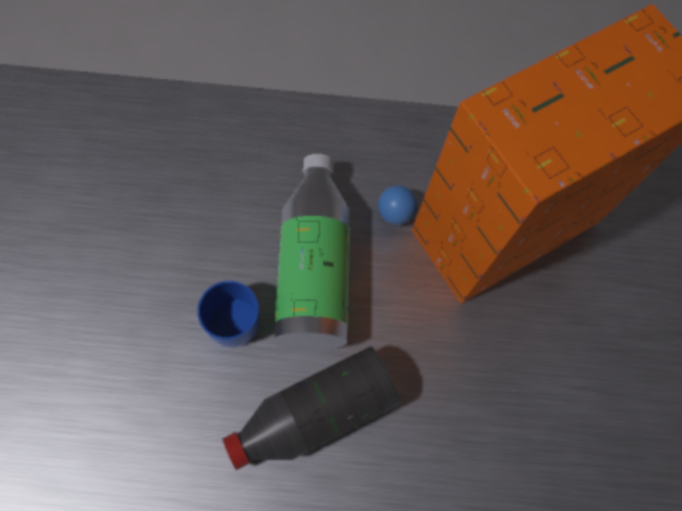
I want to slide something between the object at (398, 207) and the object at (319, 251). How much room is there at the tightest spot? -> 3.3 centimetres
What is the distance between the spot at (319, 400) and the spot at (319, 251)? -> 13.1 centimetres
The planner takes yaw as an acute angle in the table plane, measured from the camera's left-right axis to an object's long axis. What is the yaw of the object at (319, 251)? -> 88°
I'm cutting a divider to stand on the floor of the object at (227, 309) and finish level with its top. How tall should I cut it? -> 4.5 centimetres
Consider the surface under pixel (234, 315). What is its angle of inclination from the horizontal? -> 0°
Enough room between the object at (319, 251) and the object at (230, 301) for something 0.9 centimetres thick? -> yes
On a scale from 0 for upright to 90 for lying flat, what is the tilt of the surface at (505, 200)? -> 0°
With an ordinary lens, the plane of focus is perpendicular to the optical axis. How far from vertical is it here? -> 70°
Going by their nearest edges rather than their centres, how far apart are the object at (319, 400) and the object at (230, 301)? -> 5.7 centimetres
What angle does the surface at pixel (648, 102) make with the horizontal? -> 0°
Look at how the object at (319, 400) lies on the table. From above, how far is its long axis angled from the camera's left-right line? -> 27°
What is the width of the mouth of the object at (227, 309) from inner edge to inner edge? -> 5.1 centimetres
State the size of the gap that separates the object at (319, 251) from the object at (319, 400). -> 1.2 centimetres
